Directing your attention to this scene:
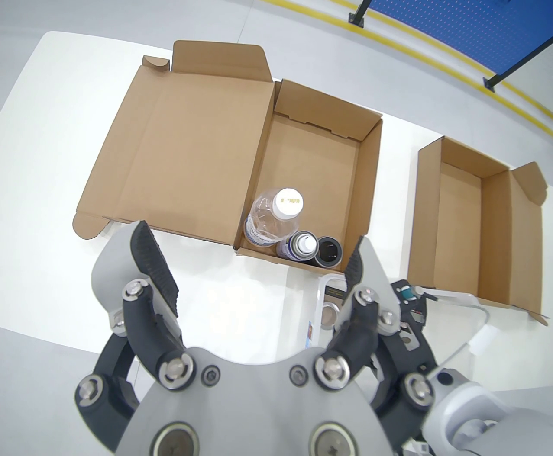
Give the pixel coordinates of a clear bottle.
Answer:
(276, 216)

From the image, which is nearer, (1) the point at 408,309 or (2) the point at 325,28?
(1) the point at 408,309

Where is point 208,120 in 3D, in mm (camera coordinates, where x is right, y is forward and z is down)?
(-119, 355, -190)

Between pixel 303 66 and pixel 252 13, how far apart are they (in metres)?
0.58

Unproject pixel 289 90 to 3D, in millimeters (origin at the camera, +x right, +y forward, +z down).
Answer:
(24, 385, -257)

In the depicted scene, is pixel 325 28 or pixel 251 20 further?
pixel 325 28

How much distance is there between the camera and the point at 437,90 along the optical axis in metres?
1.74

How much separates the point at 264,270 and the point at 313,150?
0.27 meters

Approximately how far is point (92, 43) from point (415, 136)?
752 mm

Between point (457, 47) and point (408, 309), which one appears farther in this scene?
point (457, 47)

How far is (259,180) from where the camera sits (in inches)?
15.88

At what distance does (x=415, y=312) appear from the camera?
16.53 inches

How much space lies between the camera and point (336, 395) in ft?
0.17

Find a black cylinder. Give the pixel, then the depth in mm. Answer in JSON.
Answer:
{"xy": [328, 252], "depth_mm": 341}

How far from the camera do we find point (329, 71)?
1.52 m

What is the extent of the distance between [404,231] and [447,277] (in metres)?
0.14

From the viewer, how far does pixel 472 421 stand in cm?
18.1

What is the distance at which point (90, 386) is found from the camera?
2.27 inches

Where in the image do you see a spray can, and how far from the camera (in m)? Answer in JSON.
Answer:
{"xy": [300, 246], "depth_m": 0.301}

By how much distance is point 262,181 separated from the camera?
405 mm
